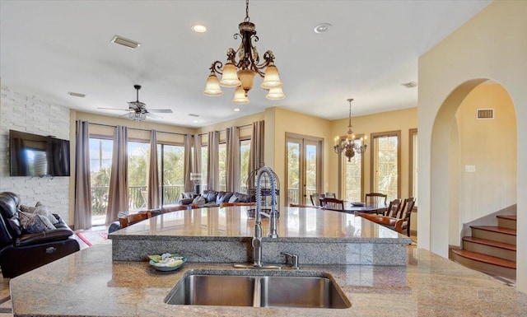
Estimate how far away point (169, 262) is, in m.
1.398
